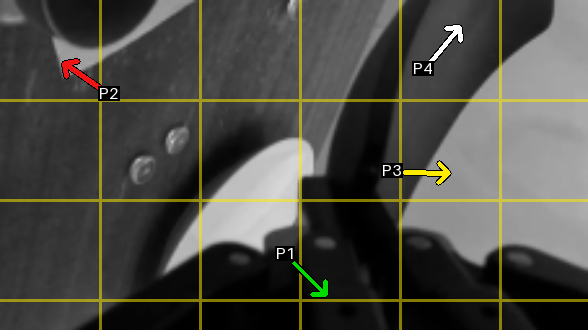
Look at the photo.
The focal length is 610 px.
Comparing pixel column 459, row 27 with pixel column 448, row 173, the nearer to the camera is pixel column 459, row 27.
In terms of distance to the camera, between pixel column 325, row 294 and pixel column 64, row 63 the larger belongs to pixel column 64, row 63.
